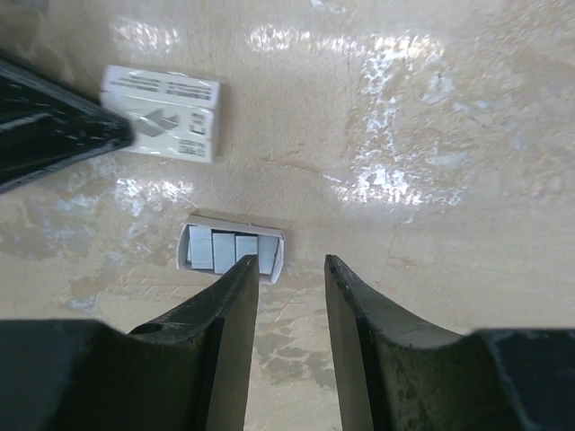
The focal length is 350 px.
Q: Is the closest approach of the TCP's axis to the white box at (172,109) within 0.037 m?
A: Nope.
Q: How far ahead of your fingertips is the white box at (172,109), counting only the way the gripper faces?
A: About 0.076 m.
